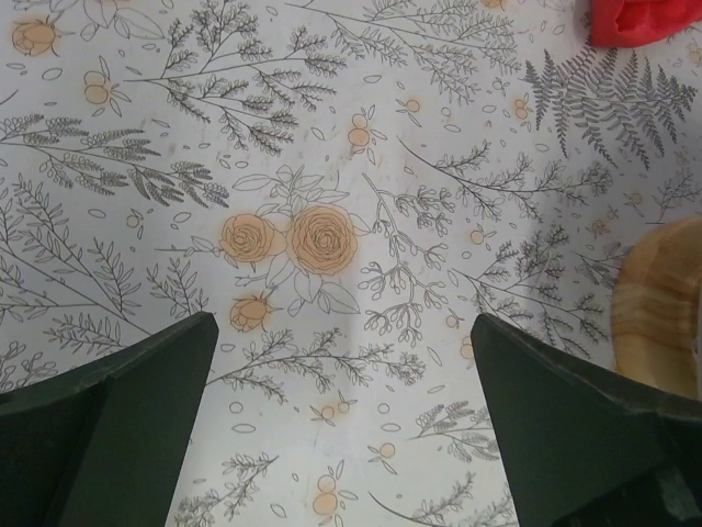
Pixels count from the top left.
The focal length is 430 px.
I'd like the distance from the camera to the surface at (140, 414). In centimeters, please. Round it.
About 10 centimeters
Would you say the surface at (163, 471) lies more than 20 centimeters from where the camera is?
No
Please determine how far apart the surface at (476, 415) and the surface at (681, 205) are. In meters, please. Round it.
About 0.23 meters
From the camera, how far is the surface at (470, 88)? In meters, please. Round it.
About 0.27 meters
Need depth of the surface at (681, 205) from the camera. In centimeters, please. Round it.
About 31 centimeters
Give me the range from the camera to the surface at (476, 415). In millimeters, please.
About 249 millimeters
